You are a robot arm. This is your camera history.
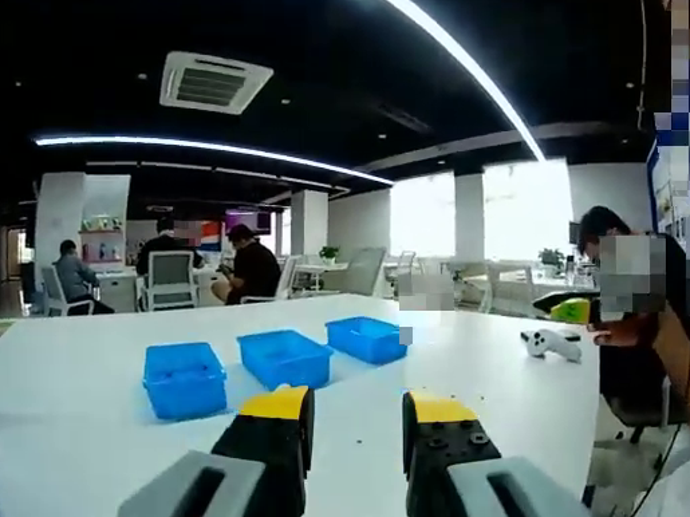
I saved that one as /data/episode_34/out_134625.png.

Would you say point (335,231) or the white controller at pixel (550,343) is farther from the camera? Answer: I'd go with point (335,231).
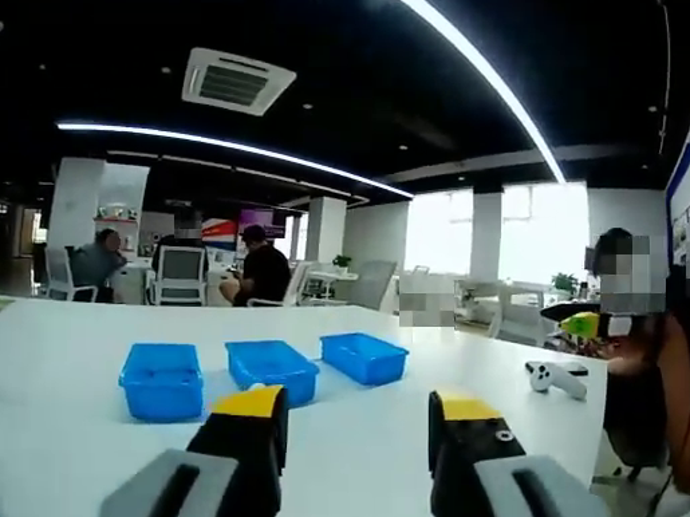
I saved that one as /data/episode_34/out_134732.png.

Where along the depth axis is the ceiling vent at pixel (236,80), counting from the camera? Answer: 1.97 metres, roughly.
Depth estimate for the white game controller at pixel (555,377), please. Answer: Its depth is about 0.41 metres.
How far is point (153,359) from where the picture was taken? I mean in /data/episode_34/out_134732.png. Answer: I'd estimate 0.40 metres.
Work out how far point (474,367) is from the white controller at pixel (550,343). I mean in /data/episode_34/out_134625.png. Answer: Estimated: 0.19 metres.
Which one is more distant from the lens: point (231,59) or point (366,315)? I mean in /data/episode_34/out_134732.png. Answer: That would be point (231,59).
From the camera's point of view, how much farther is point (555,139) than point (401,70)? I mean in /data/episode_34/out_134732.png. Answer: Just about 0.63 metres.
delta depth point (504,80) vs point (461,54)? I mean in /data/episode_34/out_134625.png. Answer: Around 0.51 metres deeper.
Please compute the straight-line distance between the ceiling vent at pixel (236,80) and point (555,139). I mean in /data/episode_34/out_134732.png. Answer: It's about 3.80 metres.
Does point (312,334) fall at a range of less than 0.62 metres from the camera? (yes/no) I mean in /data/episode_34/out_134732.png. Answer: no
